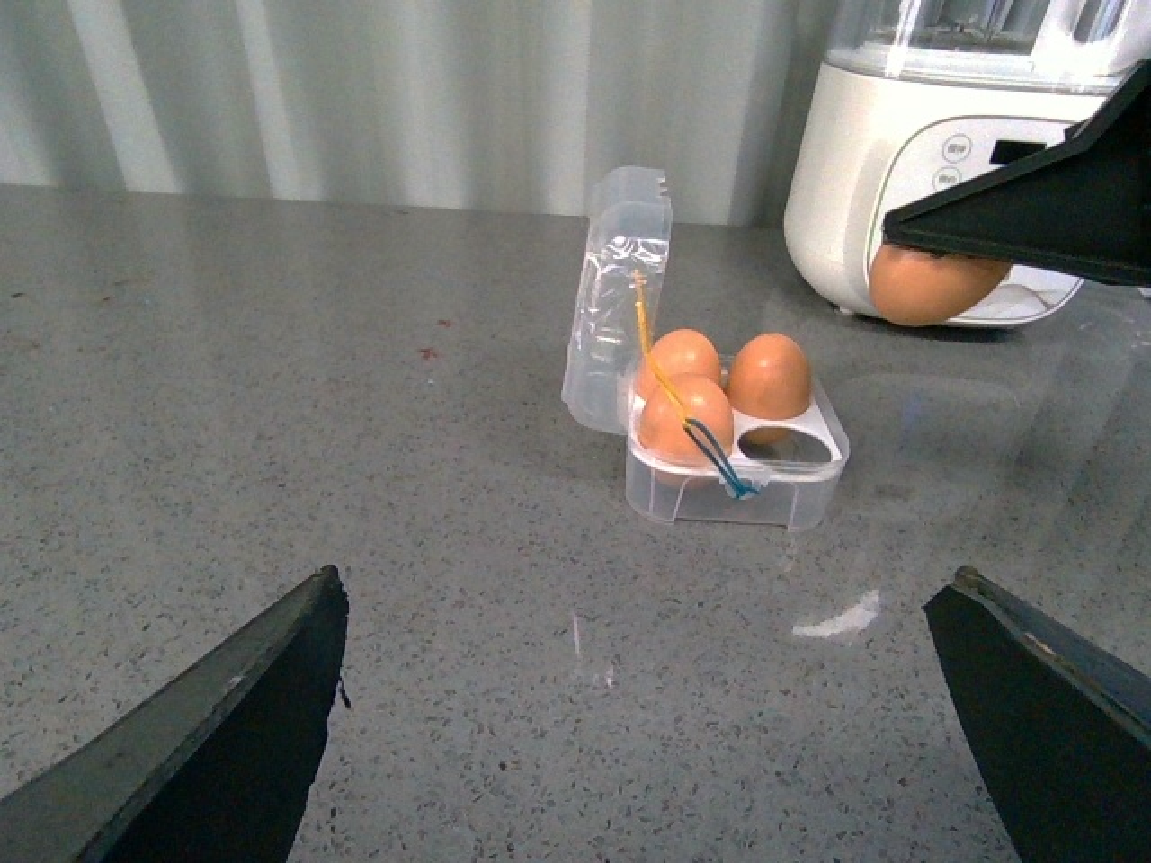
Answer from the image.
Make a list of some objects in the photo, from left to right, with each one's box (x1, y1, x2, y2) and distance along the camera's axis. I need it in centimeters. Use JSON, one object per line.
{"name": "clear plastic egg carton", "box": [626, 379, 849, 530], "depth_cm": 30.7}
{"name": "white kitchen appliance", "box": [784, 0, 1151, 327], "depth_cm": 44.3}

